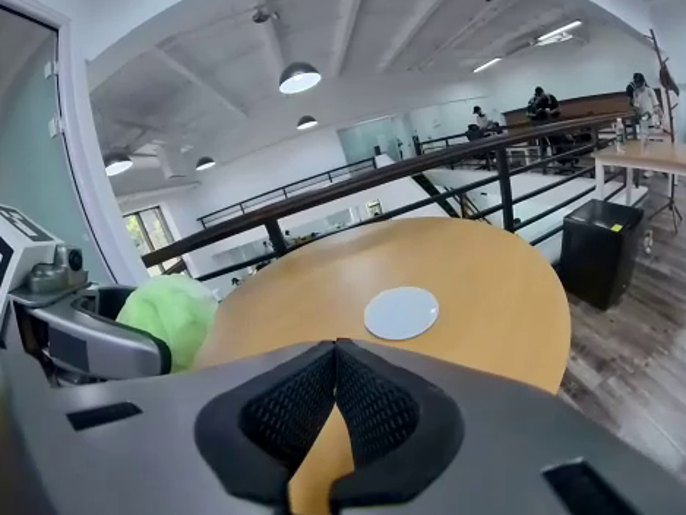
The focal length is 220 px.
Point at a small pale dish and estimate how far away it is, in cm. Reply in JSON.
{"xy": [401, 313], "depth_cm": 43.0}
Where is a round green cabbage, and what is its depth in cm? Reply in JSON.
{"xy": [164, 316], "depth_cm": 11.5}
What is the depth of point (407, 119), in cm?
640.8
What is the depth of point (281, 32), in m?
3.238
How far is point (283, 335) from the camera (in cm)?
48.8
